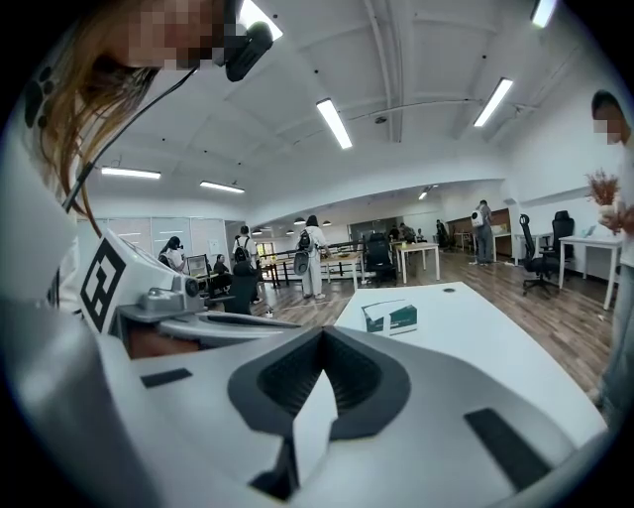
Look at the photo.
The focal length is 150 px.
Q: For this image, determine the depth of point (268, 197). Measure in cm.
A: 467.2 centimetres
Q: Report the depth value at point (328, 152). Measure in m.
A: 3.732 metres
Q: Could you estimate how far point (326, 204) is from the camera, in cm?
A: 405.2 centimetres
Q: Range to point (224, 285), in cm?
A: 362.7 centimetres
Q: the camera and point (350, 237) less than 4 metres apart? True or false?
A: false
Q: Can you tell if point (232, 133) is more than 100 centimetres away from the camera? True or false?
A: true
